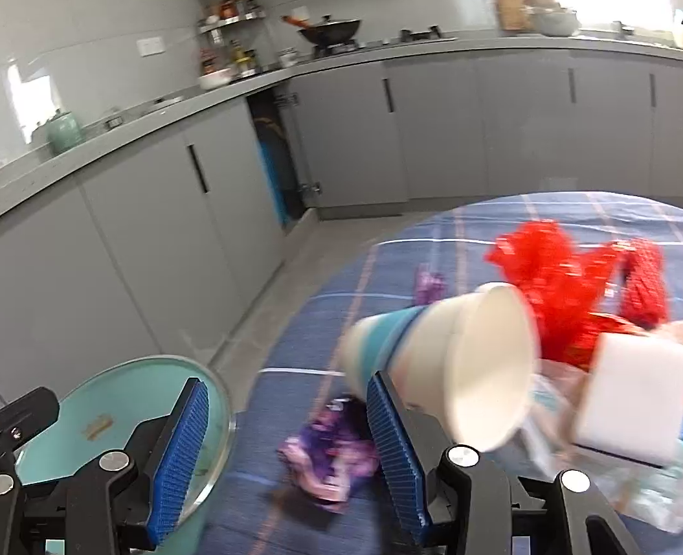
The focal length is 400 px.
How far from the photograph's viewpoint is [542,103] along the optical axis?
56.28 inches

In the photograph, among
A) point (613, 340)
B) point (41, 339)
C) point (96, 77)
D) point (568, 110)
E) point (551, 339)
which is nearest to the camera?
point (613, 340)

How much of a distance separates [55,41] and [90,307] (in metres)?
1.145

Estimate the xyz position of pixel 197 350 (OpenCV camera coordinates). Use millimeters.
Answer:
(-409, 209, 1079)

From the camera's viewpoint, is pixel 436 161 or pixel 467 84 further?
pixel 436 161

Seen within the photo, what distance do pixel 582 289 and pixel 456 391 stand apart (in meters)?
0.099

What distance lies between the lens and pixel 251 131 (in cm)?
135.1

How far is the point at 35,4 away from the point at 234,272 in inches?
51.73

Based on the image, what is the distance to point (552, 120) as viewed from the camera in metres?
1.455

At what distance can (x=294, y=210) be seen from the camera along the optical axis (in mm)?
1986

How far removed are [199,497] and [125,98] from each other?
171.6 centimetres

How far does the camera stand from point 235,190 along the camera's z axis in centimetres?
126.5

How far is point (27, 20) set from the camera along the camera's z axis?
2.867ft

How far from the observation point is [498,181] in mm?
1688

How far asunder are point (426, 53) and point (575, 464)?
1657mm

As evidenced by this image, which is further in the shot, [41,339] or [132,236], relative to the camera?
[132,236]

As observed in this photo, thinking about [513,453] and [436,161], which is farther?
[436,161]

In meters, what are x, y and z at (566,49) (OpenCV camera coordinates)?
(0.965, -0.921, 1.261)

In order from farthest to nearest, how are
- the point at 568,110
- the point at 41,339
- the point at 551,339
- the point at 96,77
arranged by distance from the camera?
the point at 568,110, the point at 96,77, the point at 41,339, the point at 551,339

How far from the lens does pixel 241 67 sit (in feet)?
6.527

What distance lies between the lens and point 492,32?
170.6 centimetres

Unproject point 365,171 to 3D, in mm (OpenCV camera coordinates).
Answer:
(119, -490, 1824)

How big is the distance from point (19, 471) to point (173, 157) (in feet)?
2.943
